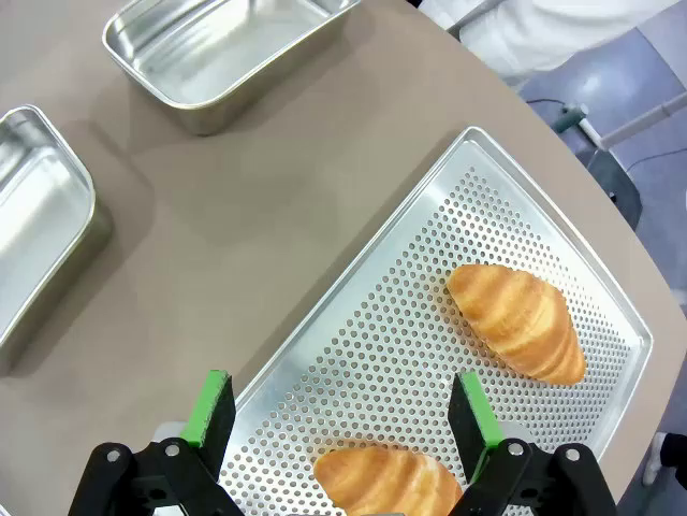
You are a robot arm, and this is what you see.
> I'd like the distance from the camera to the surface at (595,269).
Approximately 31.8 centimetres
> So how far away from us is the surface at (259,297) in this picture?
Approximately 25.8 centimetres
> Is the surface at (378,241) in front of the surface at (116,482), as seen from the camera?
No
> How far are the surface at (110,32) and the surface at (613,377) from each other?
Approximately 53.1 centimetres
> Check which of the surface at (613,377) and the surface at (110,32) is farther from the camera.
The surface at (613,377)
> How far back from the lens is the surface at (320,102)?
Approximately 28.9 centimetres
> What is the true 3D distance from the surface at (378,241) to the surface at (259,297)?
Approximately 9.3 centimetres
